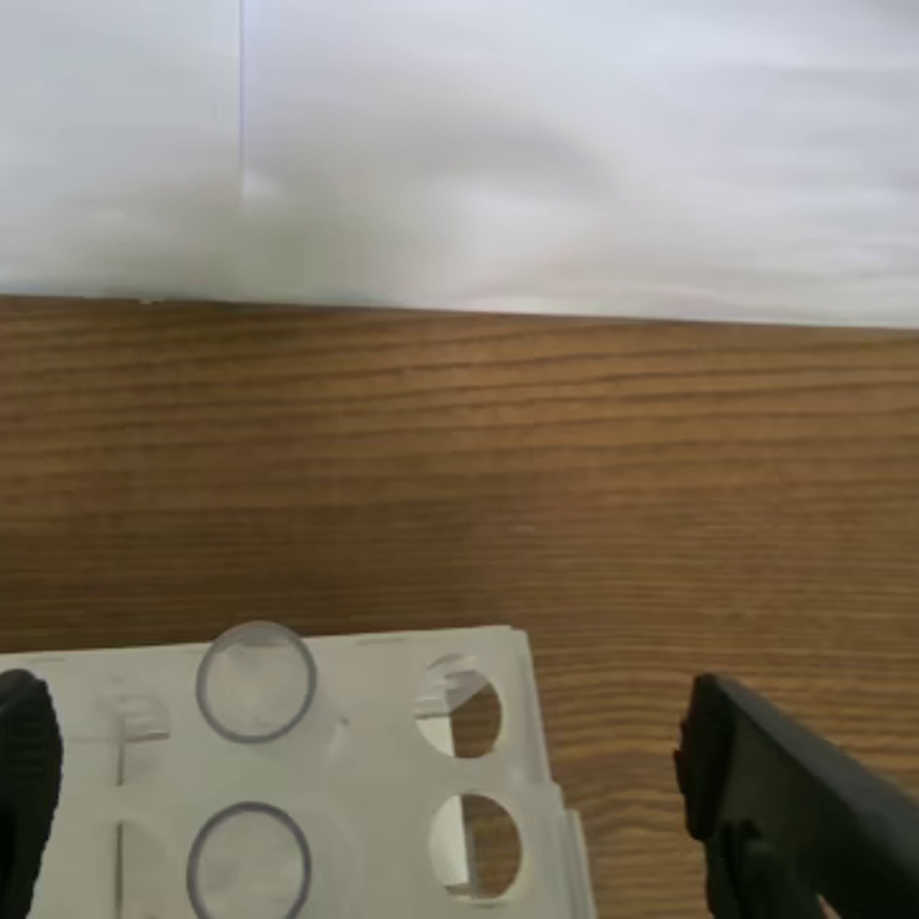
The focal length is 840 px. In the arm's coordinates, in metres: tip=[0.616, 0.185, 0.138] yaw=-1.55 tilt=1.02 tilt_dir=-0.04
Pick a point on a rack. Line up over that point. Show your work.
Rack: pixel (358, 779)
Spot straight below the gripper: (332, 794)
Error right in the image ≈ 0.005 m
Error up in the image ≈ 0.003 m
Image right, in the arm's axes = (cos(yaw), sin(yaw)) = (cos(-1.55), sin(-1.55)) = (0.021, -1.000)
Image up, in the arm's axes = (-sin(yaw), cos(yaw)) = (1.000, 0.021)
Move = error right · image right + error up · image up = 0.005 · (0.021, -1.000) + 0.003 · (1.000, 0.021) = (0.003, -0.005) m
Goal = tip + move = (0.616, 0.185) + (0.003, -0.005) = (0.619, 0.180) m
Length of the move = √(0.003² + (-0.005)²) = 0.006 m
Lined up before the move (within 0.02 m)? 0.006 < 0.02, so yes
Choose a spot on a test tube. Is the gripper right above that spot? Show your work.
Test tube: pixel (254, 685)
Spot straight below the gripper: (332, 794)
Error right in the image ≈ -0.016 m
Error up in the image ≈ 0.017 m
Image right, in the arm's axes = (cos(yaw), sin(yaw)) = (cos(-1.55), sin(-1.55)) = (0.021, -1.000)
Image up, in the arm's axes = (-sin(yaw), cos(yaw)) = (1.000, 0.021)
Move = error right · image right + error up · image up = -0.016 · (0.021, -1.000) + 0.017 · (1.000, 0.021) = (0.017, 0.016) m
Goal = tip + move = (0.616, 0.185) + (0.017, 0.016) = (0.633, 0.201) m
Length of the move = √(0.017² + 0.016²) = 0.023 m
Lined up (within 0.02 m)? 0.023 ≥ 0.02, so no
